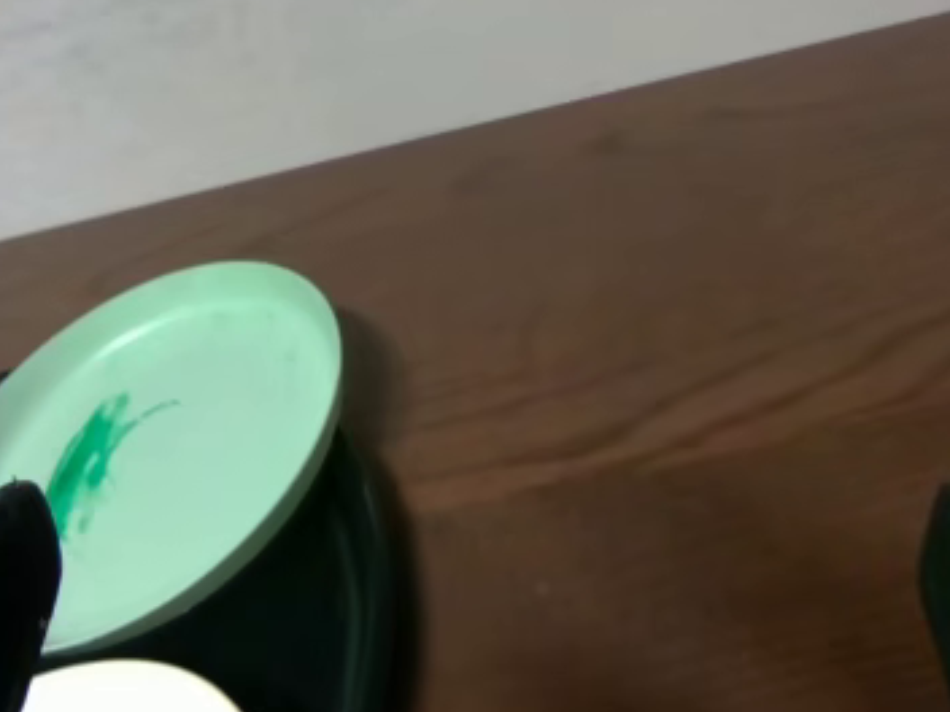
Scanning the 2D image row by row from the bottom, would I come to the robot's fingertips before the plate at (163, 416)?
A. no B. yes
B. yes

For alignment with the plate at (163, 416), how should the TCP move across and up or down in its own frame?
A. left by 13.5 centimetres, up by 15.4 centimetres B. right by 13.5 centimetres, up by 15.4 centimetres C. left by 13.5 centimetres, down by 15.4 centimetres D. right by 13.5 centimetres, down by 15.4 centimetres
C. left by 13.5 centimetres, down by 15.4 centimetres

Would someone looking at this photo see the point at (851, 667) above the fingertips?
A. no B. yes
A. no

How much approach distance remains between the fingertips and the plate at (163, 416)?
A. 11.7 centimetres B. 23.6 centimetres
B. 23.6 centimetres

